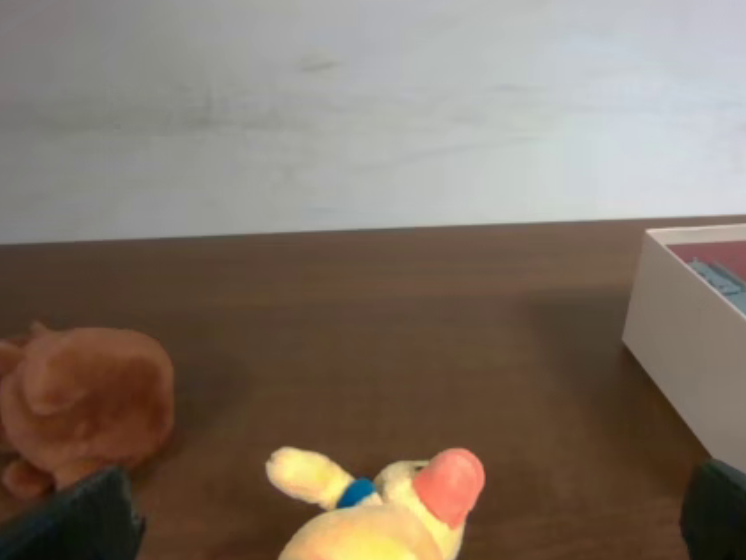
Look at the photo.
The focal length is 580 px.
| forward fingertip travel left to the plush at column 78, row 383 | 16.8 centimeters |
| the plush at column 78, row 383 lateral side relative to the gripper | Left |
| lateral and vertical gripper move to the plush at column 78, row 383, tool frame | Left 17.1 centimeters, down 9.8 centimeters |
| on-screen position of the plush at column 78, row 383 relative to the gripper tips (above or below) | Above |
